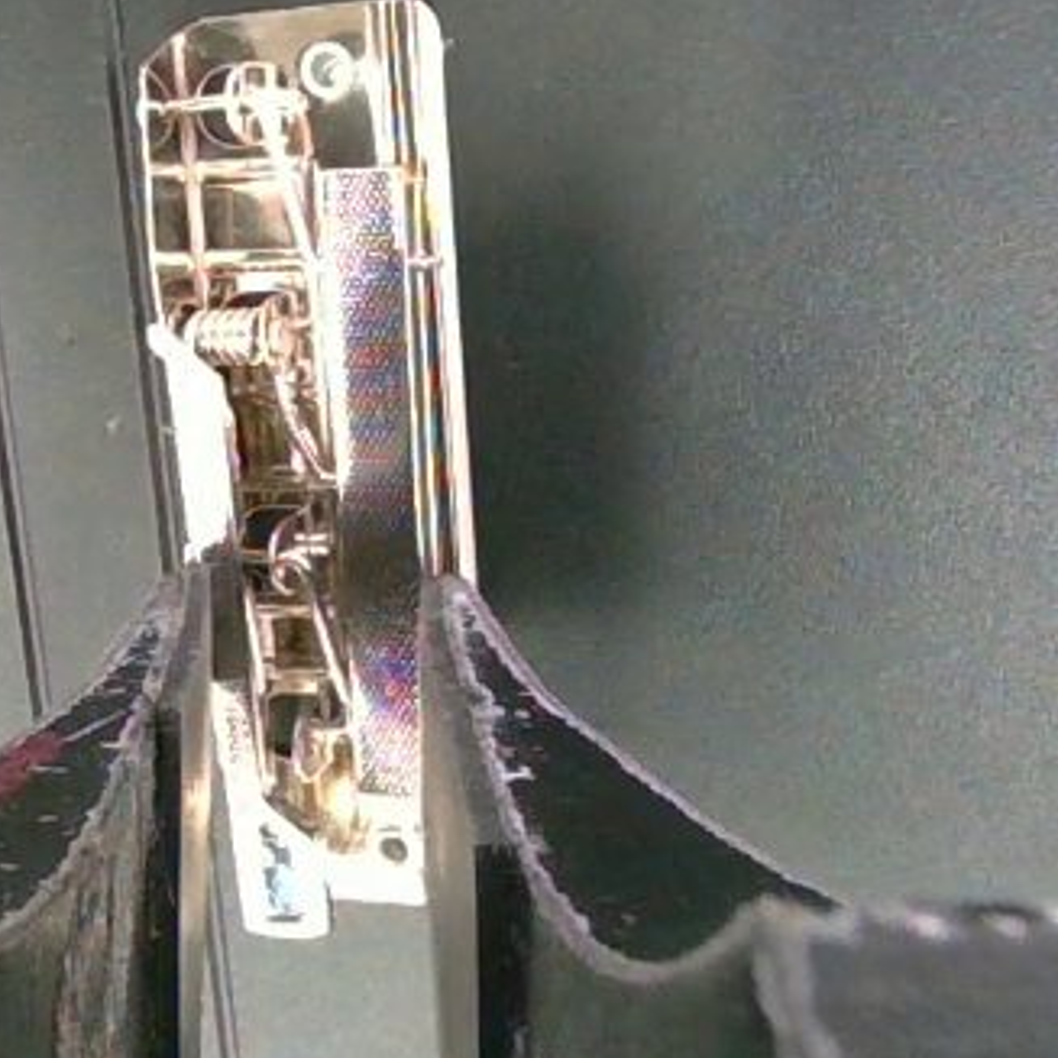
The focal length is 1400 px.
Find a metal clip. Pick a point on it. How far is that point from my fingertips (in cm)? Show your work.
Where the fingertips would meet: at (326, 604), depth ≈ 14.9 cm
Metal clip: at (289, 118), depth ≈ 14.2 cm
Ahead = object depth - fingertip depth = 14.2 - 14.9 = -0.7 cm
Right of the fingertips ≈ -0.4 cm
Down from the fingertips ≈ -5.0 cm
Total distance = √(ahead² + right² + down²) = √((-0.7)² + (-0.4)² + (-5.0)²) = 5.1 cm
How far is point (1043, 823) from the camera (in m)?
0.140
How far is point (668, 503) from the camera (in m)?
0.144
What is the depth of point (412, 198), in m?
0.140
